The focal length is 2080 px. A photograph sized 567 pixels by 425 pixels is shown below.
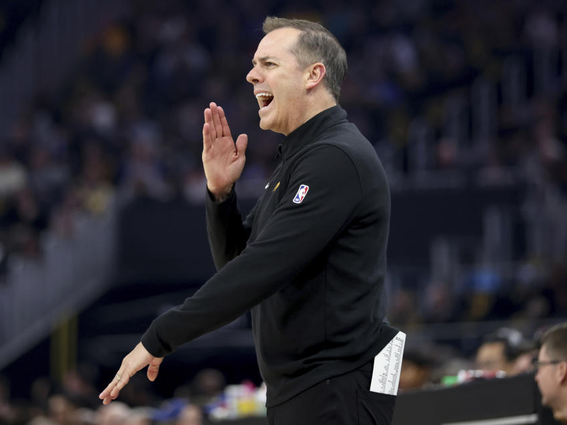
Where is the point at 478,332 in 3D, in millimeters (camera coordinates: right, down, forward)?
(2044, 1255, 21792)

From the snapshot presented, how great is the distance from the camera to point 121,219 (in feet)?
87.8

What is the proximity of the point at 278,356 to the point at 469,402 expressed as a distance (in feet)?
10.2

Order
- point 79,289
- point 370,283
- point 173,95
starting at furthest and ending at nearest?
1. point 173,95
2. point 79,289
3. point 370,283

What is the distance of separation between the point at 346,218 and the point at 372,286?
228mm

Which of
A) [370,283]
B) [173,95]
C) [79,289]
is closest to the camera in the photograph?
[370,283]

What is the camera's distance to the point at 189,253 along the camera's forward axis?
2701cm

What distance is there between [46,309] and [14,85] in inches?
297

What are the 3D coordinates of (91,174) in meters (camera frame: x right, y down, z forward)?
(-2.68, -0.53, 29.03)

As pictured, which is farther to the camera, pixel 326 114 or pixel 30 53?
pixel 30 53

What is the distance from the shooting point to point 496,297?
22.2 meters

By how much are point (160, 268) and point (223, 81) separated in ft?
20.9

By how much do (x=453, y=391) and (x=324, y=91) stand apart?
2729 mm

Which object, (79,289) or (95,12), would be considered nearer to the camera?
(79,289)

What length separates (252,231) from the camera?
6707 millimetres

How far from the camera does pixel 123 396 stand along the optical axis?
921 inches

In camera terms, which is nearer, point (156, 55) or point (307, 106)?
point (307, 106)

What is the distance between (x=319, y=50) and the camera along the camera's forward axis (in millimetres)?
6415

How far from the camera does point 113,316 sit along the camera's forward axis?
2661 centimetres

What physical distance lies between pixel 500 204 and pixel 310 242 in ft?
66.3

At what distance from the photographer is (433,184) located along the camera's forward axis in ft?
87.4

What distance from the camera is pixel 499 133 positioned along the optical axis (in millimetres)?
28453

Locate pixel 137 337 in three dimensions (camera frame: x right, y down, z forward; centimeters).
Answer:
(-182, 155, 2588)
